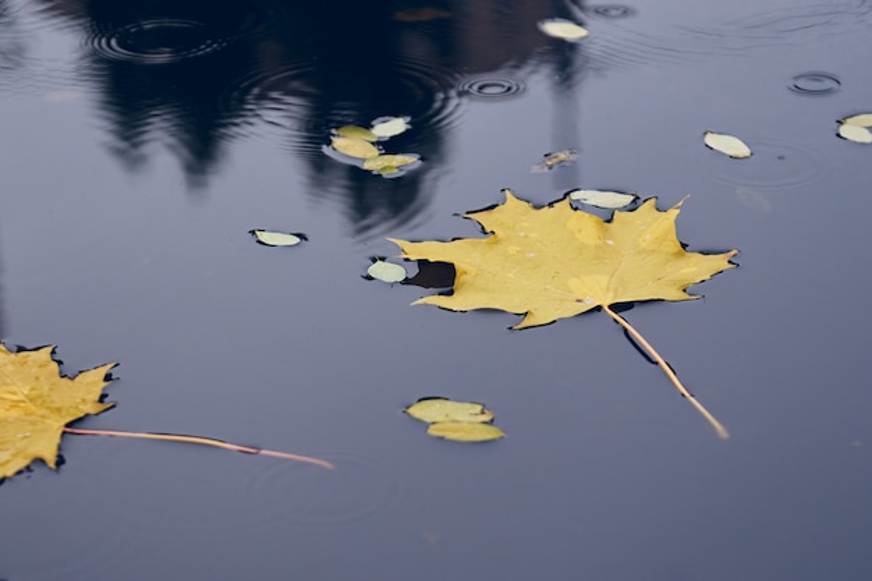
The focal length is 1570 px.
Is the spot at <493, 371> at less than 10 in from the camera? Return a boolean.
false
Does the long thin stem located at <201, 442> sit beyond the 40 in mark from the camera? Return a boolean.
false
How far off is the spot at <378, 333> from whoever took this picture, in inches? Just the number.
27.2
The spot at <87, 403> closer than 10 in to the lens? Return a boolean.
false
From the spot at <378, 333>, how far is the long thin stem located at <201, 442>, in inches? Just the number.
3.9
